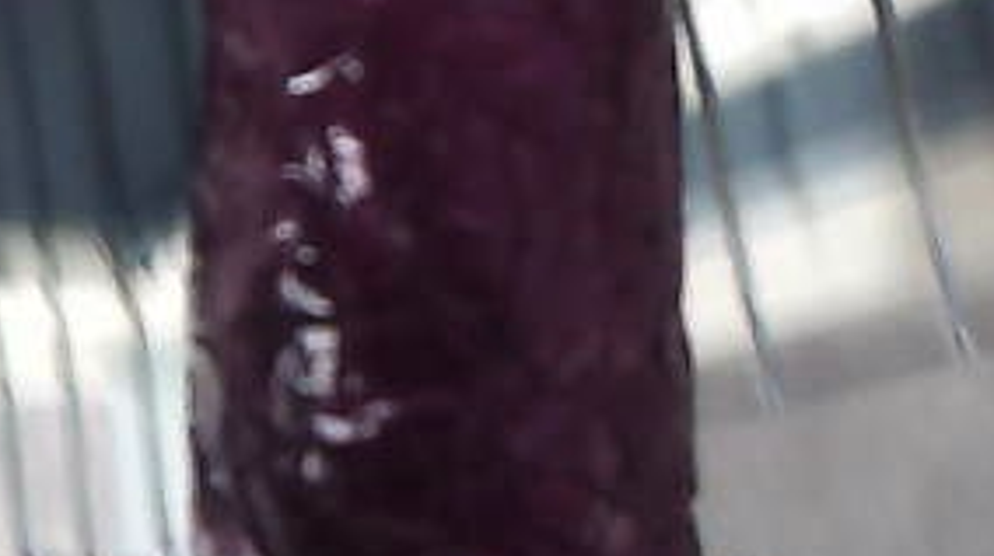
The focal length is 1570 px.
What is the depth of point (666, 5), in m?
0.105
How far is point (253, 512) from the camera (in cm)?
10.1
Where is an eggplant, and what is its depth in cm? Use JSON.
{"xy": [449, 218], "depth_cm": 9.5}
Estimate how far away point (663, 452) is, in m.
0.104
